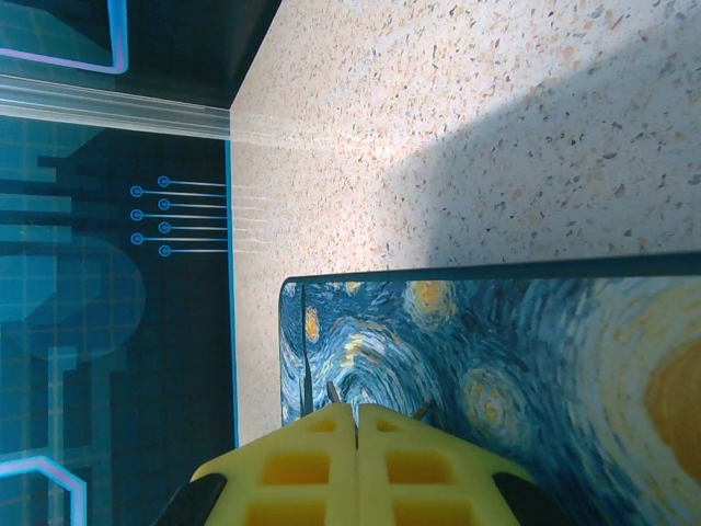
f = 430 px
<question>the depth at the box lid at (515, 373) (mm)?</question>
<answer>76 mm.</answer>
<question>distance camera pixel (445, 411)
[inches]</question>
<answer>3.7 in.</answer>
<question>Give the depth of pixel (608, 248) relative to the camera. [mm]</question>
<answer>132 mm.</answer>
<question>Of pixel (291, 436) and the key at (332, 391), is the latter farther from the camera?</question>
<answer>Yes.</answer>
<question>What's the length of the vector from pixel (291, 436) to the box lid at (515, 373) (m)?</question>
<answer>0.041 m.</answer>
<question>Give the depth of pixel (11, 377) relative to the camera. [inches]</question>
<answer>22.4 in.</answer>
